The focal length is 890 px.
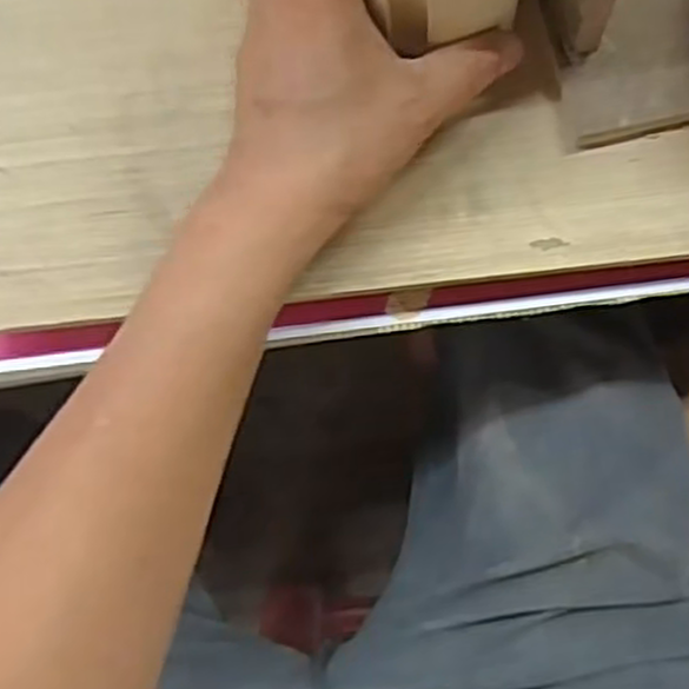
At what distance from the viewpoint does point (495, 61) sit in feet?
1.231

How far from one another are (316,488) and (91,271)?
0.727 metres

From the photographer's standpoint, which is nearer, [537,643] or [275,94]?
[275,94]

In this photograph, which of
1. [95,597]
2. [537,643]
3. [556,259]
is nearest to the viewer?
[95,597]

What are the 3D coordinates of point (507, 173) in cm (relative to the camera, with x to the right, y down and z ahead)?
(7.7, -8.1, 41.3)

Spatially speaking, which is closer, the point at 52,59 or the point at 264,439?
the point at 52,59

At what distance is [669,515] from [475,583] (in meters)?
0.121

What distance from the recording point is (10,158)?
1.437 ft

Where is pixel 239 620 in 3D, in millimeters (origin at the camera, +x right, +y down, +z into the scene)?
(-119, 318, 1070)

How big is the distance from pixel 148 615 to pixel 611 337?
348 mm

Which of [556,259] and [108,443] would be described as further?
[556,259]

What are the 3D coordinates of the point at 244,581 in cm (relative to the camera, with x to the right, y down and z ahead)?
(-11.4, 27.5, 107.4)

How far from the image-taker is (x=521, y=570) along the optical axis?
0.520 meters

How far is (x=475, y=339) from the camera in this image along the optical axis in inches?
23.69

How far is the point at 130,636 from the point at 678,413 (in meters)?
0.355

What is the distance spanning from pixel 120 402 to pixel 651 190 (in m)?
0.253

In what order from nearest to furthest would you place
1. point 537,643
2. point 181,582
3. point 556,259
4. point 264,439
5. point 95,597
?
point 95,597 < point 181,582 < point 556,259 < point 537,643 < point 264,439

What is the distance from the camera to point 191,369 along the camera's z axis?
13.20 inches

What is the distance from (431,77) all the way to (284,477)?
0.792 metres

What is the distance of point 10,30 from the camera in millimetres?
446

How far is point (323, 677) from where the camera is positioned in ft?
1.752

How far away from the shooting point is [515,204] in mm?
409

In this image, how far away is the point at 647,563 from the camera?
0.493 m
